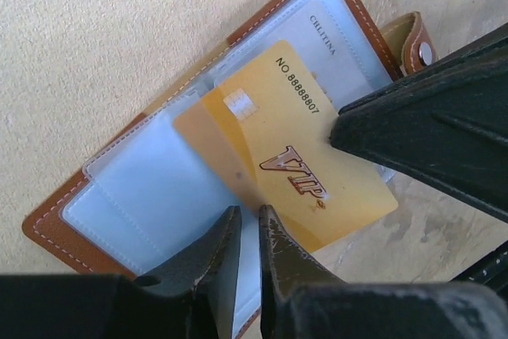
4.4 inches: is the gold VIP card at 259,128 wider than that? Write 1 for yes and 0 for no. 0
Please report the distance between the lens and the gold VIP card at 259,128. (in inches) Around 5.2 inches.
